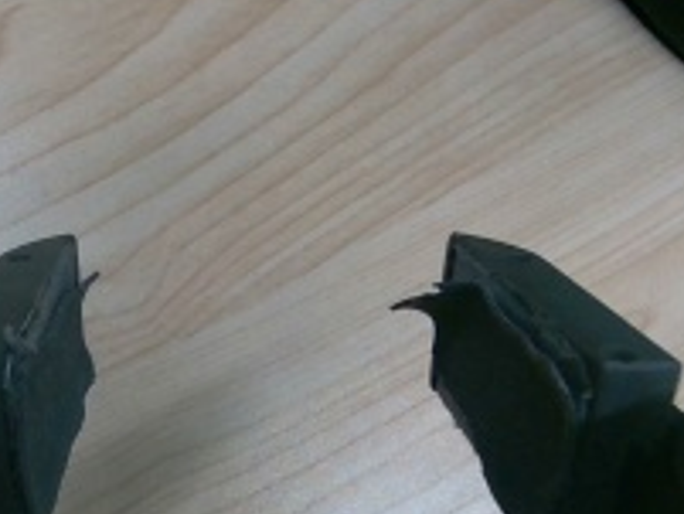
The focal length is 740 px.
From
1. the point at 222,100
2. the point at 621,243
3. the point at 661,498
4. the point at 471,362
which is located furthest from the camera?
the point at 621,243

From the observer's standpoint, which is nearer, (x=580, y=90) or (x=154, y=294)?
(x=154, y=294)

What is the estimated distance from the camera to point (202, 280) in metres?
0.15

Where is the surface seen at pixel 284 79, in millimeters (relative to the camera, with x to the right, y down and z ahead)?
(-15, -42, 181)

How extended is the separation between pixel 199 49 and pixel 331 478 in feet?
0.34

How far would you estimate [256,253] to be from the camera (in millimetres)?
160

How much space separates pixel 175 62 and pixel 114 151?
29 millimetres

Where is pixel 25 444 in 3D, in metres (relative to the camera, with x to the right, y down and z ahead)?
(-0.033, 0.020, 0.073)

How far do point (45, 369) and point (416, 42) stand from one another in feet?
0.49

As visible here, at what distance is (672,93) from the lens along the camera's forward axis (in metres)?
0.23

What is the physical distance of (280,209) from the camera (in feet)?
0.55

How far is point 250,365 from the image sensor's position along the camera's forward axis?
5.91 inches

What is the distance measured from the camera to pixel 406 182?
0.598 feet

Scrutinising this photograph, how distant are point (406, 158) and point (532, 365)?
0.10 meters

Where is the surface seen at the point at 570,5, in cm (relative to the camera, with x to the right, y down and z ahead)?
(6.2, -7.1, 22.8)

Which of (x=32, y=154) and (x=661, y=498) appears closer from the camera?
(x=661, y=498)

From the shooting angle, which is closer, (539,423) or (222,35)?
(539,423)

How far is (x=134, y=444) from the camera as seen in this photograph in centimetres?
13.5

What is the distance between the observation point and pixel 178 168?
16.1 centimetres

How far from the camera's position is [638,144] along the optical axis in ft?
0.71

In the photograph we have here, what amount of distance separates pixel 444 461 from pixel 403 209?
5.8 centimetres

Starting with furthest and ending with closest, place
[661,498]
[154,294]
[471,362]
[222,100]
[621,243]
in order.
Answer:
[621,243]
[222,100]
[154,294]
[471,362]
[661,498]

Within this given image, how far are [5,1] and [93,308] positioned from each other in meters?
0.08
